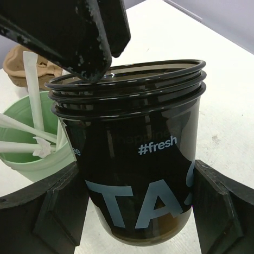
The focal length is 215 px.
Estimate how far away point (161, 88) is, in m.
0.090
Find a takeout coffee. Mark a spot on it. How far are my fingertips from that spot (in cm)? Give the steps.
Where the fingertips would meet: at (137, 156), depth ≈ 14.9 cm
Takeout coffee: at (132, 141), depth ≈ 9.5 cm
Forward = object depth - fingertip depth = 9.5 - 14.9 = -5.4 cm
Right of the fingertips ≈ -0.1 cm
Down from the fingertips ≈ -1.3 cm
Total distance = sqrt(forward^2 + right^2 + down^2) = sqrt((-5.4)^2 + (-0.1)^2 + (-1.3)^2) = 5.6 cm
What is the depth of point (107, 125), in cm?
9.2
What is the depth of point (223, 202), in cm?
9.0
